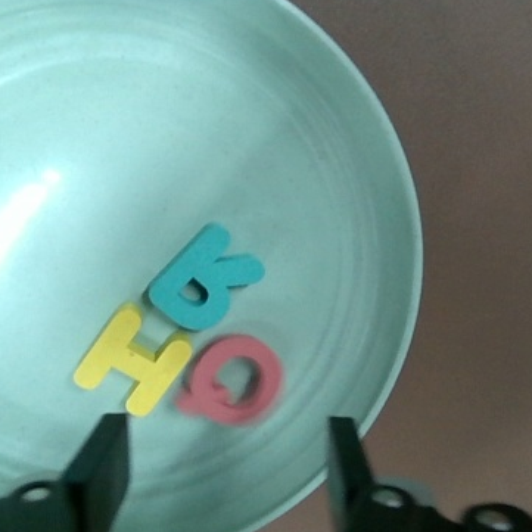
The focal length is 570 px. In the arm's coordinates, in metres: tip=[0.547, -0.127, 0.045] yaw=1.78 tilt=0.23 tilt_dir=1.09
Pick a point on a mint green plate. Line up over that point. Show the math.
Mint green plate: at (25, 115)
Going straight down, the gripper lands at: (215, 398)
Offset right in the picture ≈ -0.054 m
Offset up in the picture ≈ 0.098 m
Picture right, in the arm's axes = (cos(yaw), sin(yaw)) = (cos(1.78), sin(1.78)) = (-0.208, 0.978)
Picture up, in the arm's axes = (-sin(yaw), cos(yaw)) = (-0.978, -0.208)
Move = offset right × picture right + offset up × picture up = -0.054 × (-0.208, 0.978) + 0.098 × (-0.978, -0.208) = (-0.085, -0.073) m
Goal = tip + move = (0.547, -0.127) + (-0.085, -0.073) = (0.462, -0.200) m
Distance to move = √((-0.085)² + (-0.073)²) = 0.112 m
Lined up before moving (within 0.02 m)? 0.112 ≥ 0.02, so no
